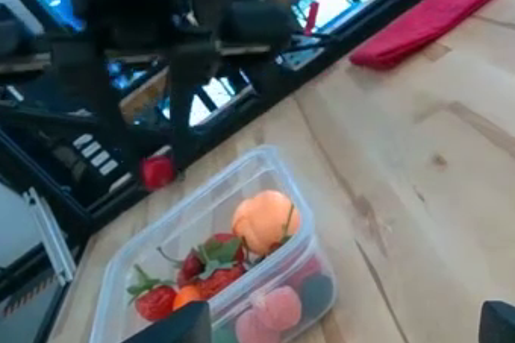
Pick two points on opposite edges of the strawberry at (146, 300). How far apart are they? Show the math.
Actual size ≈ 3.0 cm
Opposite edges: (139, 314), (158, 279)
Size in the image = √((158 - 139)² + (314 - 279)²) = 40 px
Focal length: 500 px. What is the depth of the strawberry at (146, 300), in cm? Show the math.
Distance from the camera = focal length × actual size / size in the image = 500 × 3.0 / 40 = 37.5 cm
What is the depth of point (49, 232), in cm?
68.3
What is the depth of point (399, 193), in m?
0.369
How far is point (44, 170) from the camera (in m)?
0.695
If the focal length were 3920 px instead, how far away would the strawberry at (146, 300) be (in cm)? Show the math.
Distance from the camera = focal length × actual size / size in the image = 3920 × 3.0 / 40 = 294.0 cm
